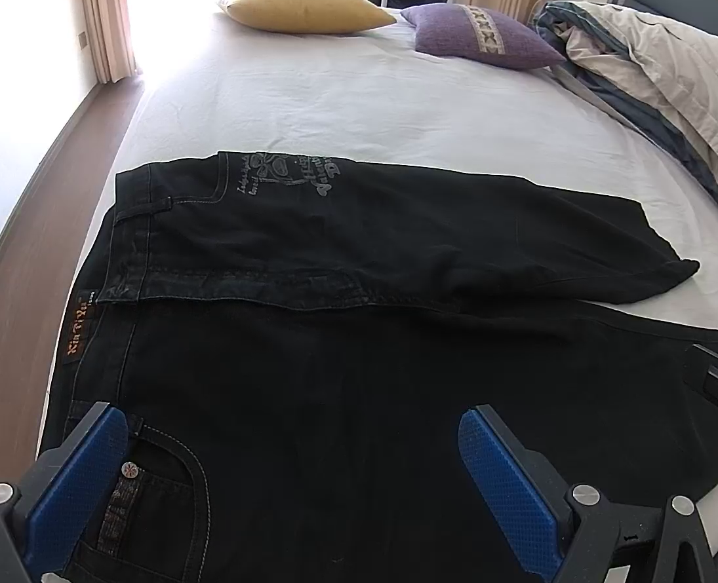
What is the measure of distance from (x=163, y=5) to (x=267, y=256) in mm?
2568

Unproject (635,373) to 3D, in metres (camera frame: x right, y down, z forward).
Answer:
(0.287, 0.080, 0.333)

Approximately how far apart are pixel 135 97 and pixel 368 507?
2344 millimetres

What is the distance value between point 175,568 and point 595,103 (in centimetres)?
142.8

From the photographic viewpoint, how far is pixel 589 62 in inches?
39.84

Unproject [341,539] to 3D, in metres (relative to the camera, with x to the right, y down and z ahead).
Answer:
(-0.005, 0.152, 0.214)

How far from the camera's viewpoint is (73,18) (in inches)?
49.12

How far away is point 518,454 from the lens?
9.1 cm

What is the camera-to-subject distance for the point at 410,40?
38.58 inches

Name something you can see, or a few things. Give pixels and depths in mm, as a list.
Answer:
- white bed sheet [370,113]: 599 mm

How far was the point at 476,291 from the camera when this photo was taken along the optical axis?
1.133ft

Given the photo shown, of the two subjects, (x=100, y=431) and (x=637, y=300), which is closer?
(x=100, y=431)

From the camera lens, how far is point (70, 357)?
0.23 meters

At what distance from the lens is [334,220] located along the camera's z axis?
1.248 ft

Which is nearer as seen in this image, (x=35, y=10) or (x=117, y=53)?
(x=35, y=10)

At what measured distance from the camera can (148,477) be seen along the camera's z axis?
20.8 cm

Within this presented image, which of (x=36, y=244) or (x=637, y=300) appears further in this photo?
(x=36, y=244)

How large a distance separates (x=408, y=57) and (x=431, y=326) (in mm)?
806
